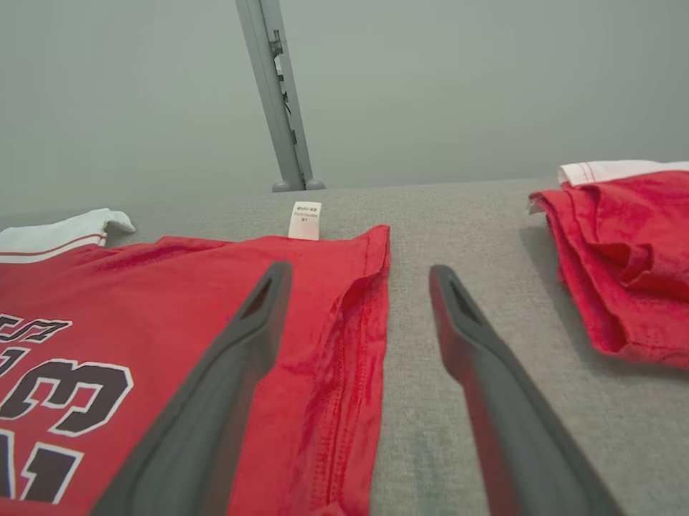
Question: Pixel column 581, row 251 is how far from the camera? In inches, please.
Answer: 7 inches.

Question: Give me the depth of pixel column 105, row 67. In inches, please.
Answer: 25 inches.

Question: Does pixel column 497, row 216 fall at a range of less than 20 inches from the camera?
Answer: Yes.

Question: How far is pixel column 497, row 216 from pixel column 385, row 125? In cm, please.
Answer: 38 centimeters.

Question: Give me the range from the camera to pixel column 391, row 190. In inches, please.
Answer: 15 inches.

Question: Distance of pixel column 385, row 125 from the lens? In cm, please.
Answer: 61 centimeters.

